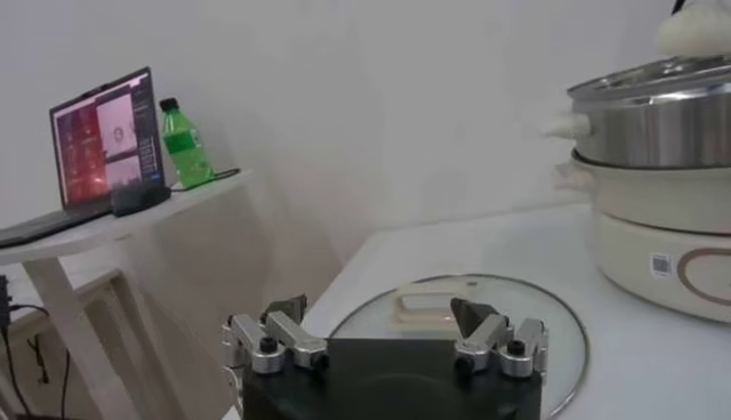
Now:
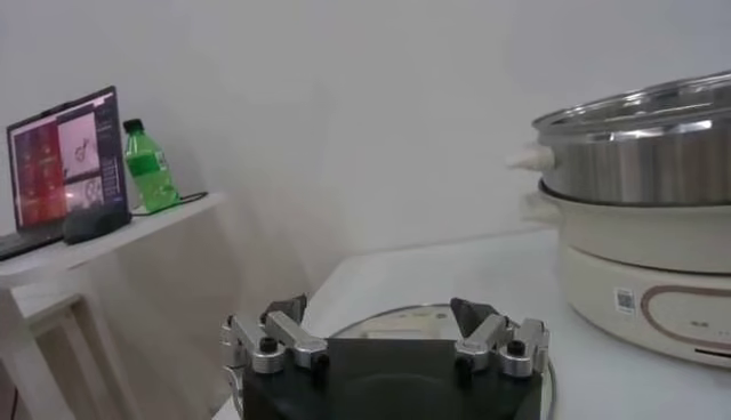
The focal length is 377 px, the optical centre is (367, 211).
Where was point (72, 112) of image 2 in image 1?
[110, 93]
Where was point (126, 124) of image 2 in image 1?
[162, 104]
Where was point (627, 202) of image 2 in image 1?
[665, 165]
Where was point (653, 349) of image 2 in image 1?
[688, 313]
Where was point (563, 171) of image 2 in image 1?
[599, 138]
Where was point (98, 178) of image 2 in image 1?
[136, 157]
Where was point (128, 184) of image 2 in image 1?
[165, 161]
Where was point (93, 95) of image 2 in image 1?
[129, 76]
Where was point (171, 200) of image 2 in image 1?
[207, 176]
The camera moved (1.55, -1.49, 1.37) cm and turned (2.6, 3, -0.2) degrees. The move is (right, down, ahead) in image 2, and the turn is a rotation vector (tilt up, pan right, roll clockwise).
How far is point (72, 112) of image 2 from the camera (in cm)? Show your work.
Match in image 1: (110, 93)
Lens distortion: small
With the camera's turn undone = (110, 93) rotated by (-2.6, -3, 0.2) degrees = (84, 106)
Shift in x = 84 - 72 = 12 px
Pixels from centre = 84 - 367 = -283 px
Depth = (focal length · move right - pixels from centre · move ahead) / shift = (377 · 1.55 - (-283) · 1.37) / 12 = (584.35 - (-387.71)) / 12 = 972.06 / 12 = 81.0 cm
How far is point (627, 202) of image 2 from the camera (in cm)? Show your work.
Match in image 1: (665, 165)
Lens distortion: small
With the camera's turn undone = (665, 165) rotated by (-2.6, -3, 0.2) degrees = (633, 185)
Shift in y = 185 - 202 = -17 px
Pixels from centre = 185 - 211 = -26 px
Depth = (focal length · move down - pixels from centre · move ahead) / shift = (377 · (-1.49) - (-26) · 1.37) / (-17) = (-561.73 - (-35.62)) / (-17) = -526.11 / (-17) = 30.9 cm
